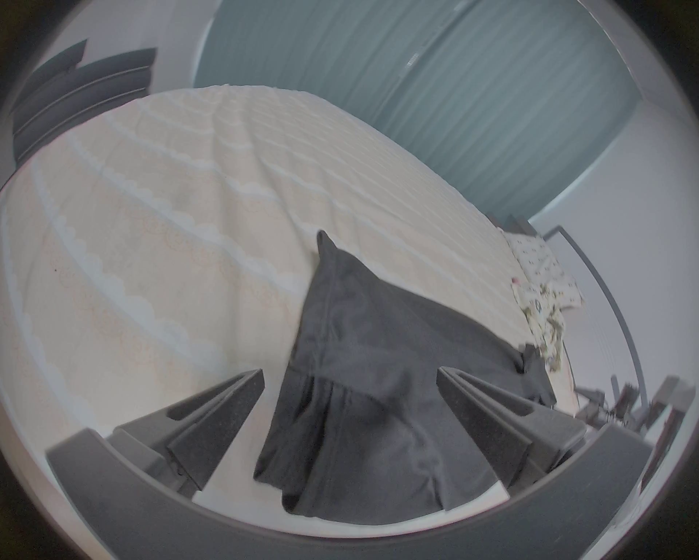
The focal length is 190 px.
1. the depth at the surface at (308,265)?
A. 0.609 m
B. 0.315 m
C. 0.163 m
C.
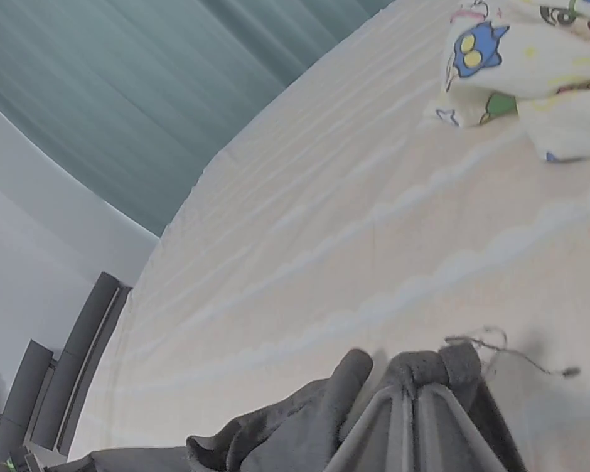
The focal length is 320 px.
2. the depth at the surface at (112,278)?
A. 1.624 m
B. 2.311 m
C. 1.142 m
B.
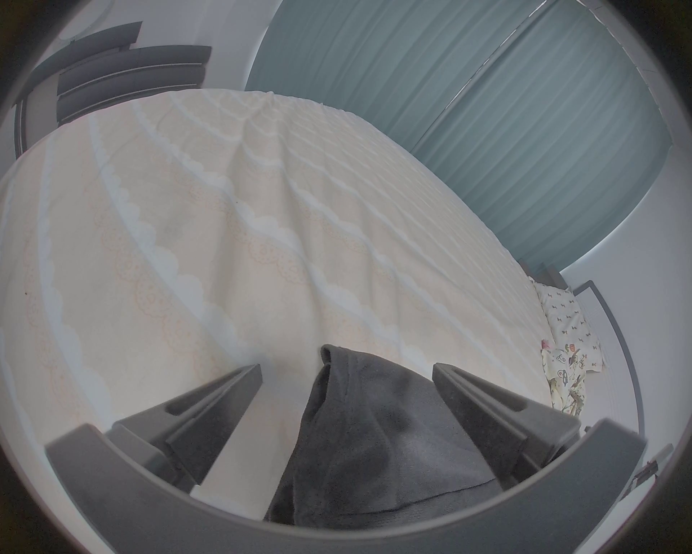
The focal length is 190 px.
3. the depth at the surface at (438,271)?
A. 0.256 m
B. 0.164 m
A.
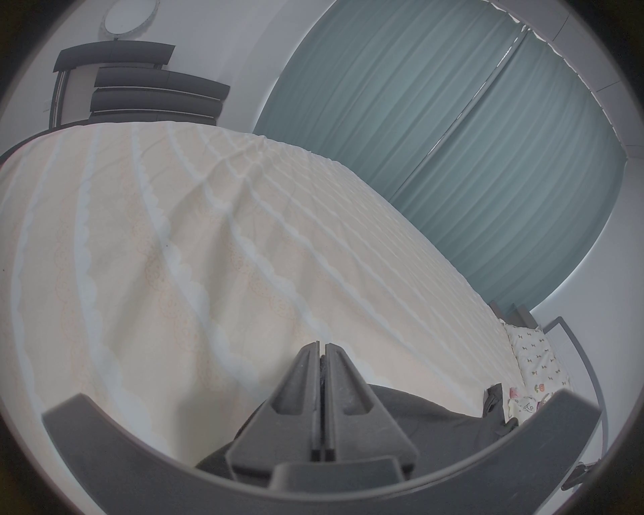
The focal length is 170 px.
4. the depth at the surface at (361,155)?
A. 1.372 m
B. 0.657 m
A.
